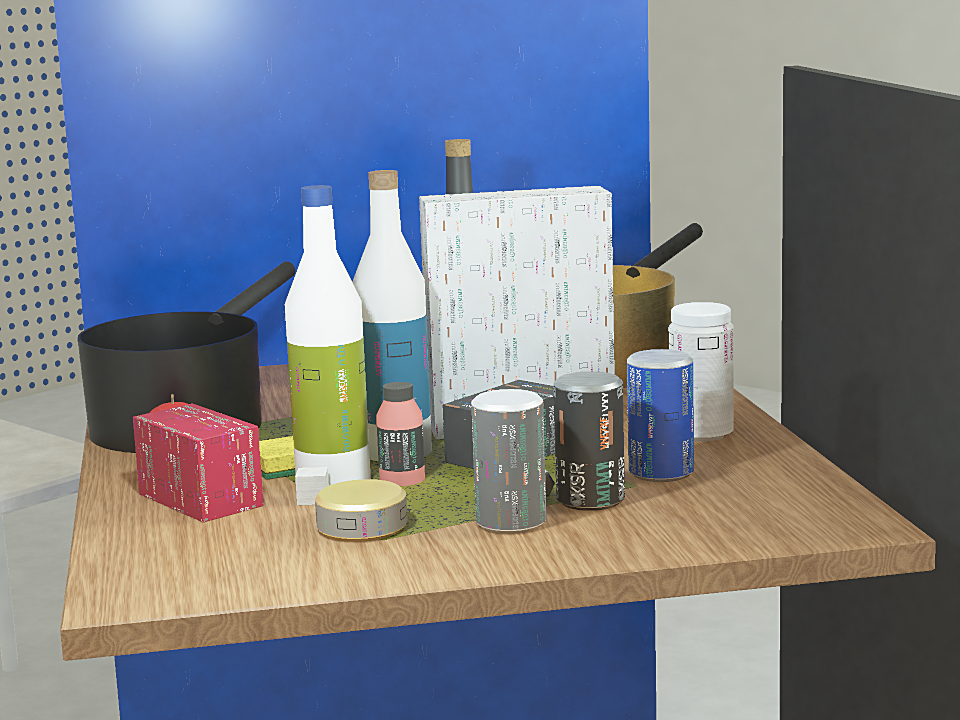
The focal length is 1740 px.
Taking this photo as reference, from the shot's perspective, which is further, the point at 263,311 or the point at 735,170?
the point at 735,170

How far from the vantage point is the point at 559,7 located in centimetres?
232.3

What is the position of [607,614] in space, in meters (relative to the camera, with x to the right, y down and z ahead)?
(0.187, 0.372, 2.540)

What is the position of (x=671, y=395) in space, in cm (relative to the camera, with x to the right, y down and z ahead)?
(18.8, 3.5, 170.4)

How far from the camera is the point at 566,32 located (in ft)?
7.651

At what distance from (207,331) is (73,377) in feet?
10.428

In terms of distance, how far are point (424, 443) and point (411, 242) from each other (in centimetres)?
57.8

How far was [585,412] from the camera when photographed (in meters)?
1.623

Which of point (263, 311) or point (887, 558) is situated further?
point (263, 311)

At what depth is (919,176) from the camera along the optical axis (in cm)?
191.5

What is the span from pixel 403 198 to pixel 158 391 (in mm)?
590

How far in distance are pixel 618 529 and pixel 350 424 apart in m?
0.300

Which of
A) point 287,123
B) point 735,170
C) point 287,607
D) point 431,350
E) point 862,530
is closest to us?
point 287,607

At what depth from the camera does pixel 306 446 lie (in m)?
1.728

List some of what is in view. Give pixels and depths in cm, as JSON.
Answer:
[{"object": "can", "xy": [660, 415], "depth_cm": 170.8}]

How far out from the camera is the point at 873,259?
2.059 m

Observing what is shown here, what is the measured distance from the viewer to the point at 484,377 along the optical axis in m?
1.890

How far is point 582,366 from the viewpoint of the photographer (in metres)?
1.905
